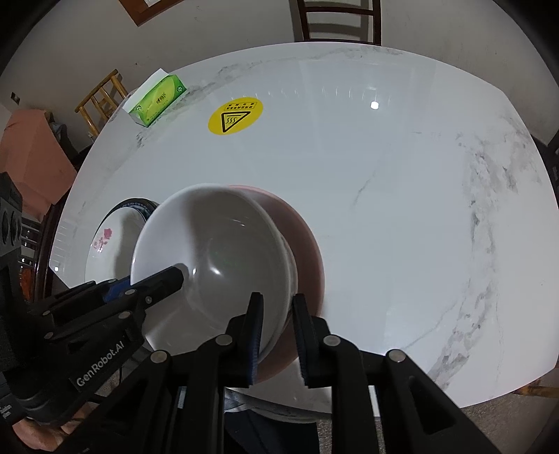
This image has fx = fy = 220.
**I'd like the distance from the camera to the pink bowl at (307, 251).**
Approximately 13.6 cm

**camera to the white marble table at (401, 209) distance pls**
Approximately 20.7 cm

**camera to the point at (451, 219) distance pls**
Approximately 18.8 cm

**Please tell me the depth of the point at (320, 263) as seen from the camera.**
Approximately 13.2 cm

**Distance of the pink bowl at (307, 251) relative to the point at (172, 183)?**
Approximately 25.8 cm

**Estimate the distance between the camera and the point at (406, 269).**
Approximately 18.9 cm

